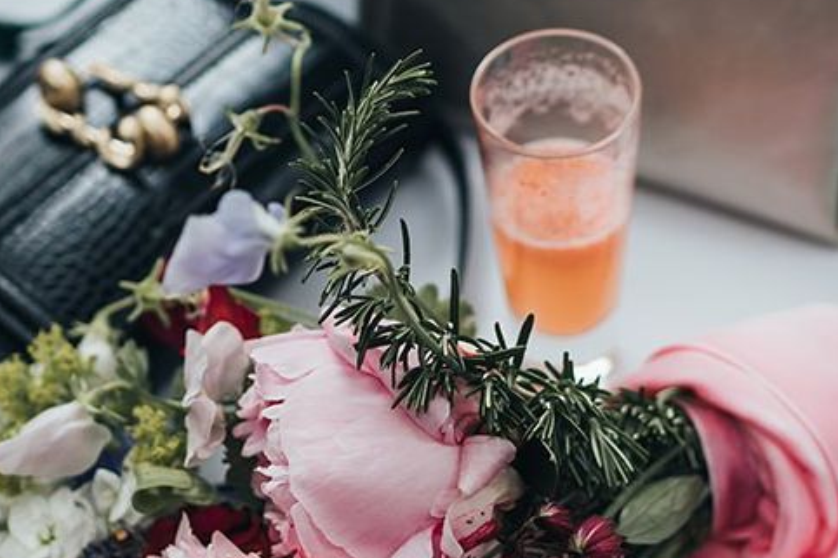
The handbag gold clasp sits 96cm from the camera.
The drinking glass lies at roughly 88cm from the camera.
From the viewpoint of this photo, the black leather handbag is 96cm away.
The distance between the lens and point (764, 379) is 83cm.
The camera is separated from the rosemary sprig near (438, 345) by 72cm.
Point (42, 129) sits 99cm from the camera.
